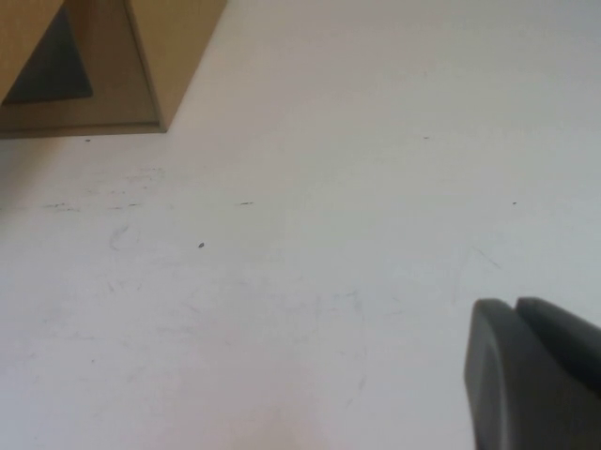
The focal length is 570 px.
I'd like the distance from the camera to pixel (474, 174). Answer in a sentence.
The range from the camera to pixel (474, 174) is 14.5 inches.
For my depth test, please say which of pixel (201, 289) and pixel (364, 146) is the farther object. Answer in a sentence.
From the camera's viewpoint, the farther of pixel (201, 289) and pixel (364, 146) is pixel (364, 146).
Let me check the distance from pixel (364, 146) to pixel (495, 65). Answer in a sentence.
Between pixel (364, 146) and pixel (495, 65), the distance is 6.2 inches.
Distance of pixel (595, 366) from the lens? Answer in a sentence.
From the viewpoint of this photo, pixel (595, 366) is 3.4 inches away.
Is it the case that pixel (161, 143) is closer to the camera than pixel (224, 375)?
nope
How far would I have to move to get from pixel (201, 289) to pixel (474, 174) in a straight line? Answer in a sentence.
The 3D distance between pixel (201, 289) and pixel (474, 174) comes to 7.5 inches.
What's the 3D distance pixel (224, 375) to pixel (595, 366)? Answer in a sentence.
The 3D distance between pixel (224, 375) and pixel (595, 366) comes to 8.2 inches.
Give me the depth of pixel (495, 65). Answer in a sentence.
In camera coordinates, pixel (495, 65) has a depth of 18.9 inches.
